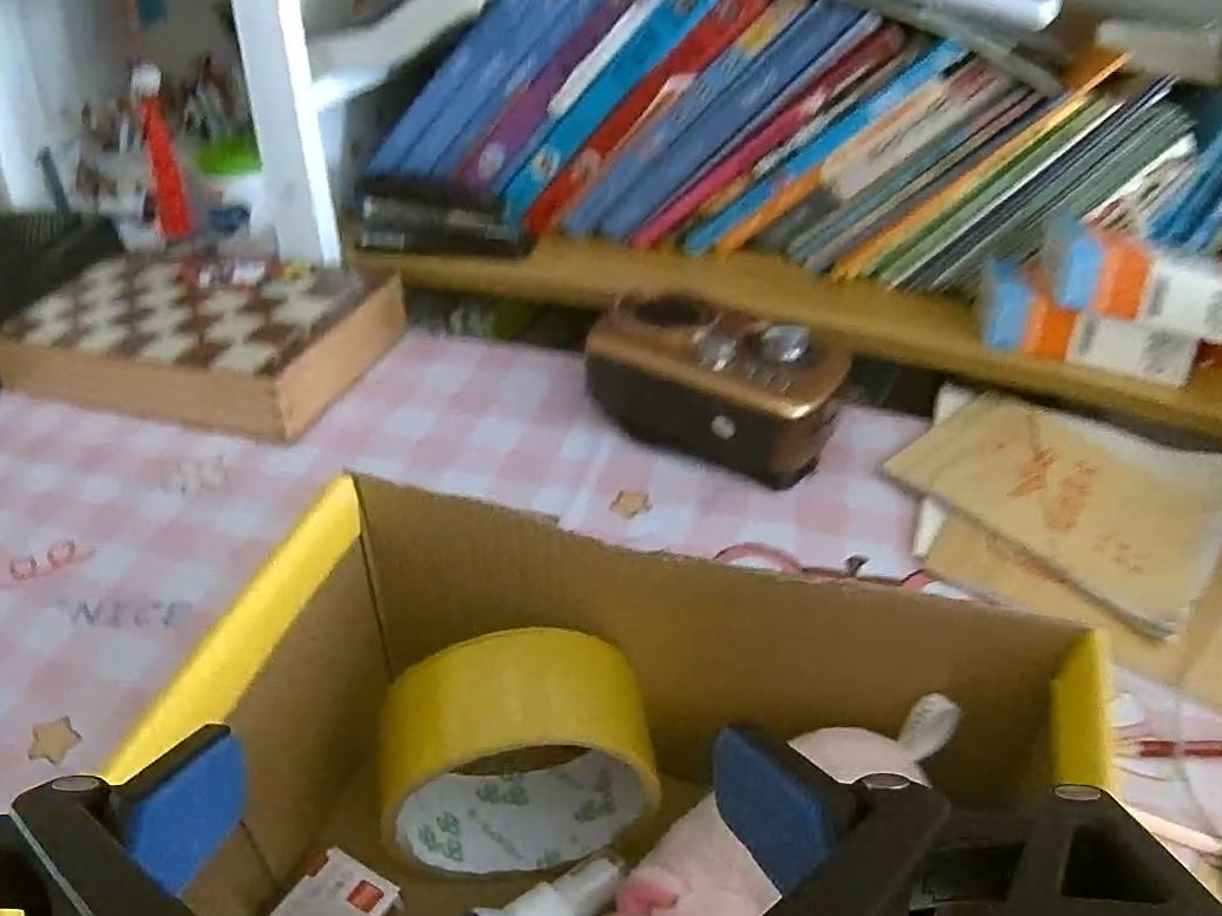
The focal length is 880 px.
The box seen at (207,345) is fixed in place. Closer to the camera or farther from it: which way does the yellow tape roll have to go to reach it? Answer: farther
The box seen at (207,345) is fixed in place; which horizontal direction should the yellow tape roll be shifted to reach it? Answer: left
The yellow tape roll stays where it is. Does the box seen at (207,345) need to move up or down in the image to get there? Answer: down
